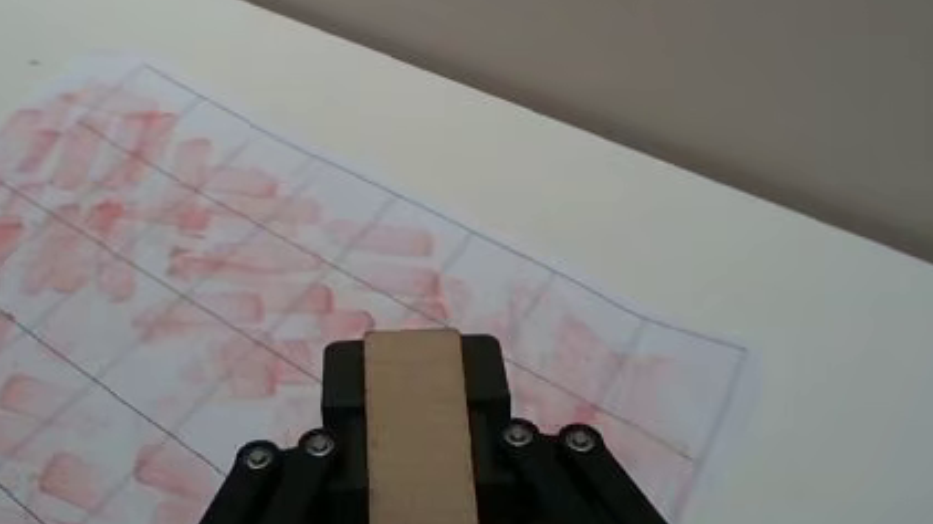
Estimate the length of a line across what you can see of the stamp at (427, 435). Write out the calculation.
Actual size ~ 1.7 cm
Edges: (367, 439), (468, 434)
Apparent size = sqrt((468 - 367)**2 + (439 - 434)**2) = 101 px
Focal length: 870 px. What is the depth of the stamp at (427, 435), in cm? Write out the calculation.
Depth = focal length * actual size / apparent size = 870 * 1.7 / 101 = 14.6 cm
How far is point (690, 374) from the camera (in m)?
0.264
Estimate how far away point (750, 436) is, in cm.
24.9
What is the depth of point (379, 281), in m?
0.292
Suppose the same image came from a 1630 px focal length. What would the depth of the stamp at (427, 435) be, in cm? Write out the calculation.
Depth = focal length * actual size / apparent size = 1630 * 1.7 / 101 = 27.4 cm
